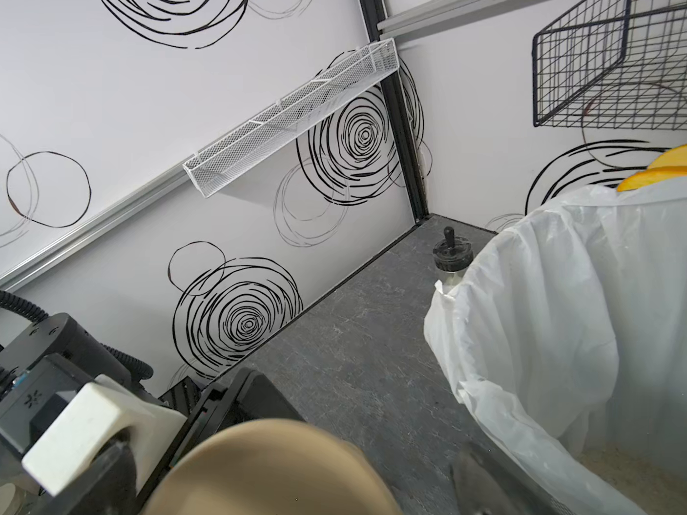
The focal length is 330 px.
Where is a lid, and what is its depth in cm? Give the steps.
Pixel: (453, 253)
Endpoints: (443, 271), (462, 237)
Size in pixels = √((462 − 443)² + (271 − 237)²) = 39 px
Real size ≈ 6.4 cm
Distance = focal length × real size / size in pixels = 330 × 6.4 / 39 = 54.2 cm
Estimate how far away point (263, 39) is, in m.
0.611
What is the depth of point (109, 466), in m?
0.082
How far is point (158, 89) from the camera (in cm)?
56.8
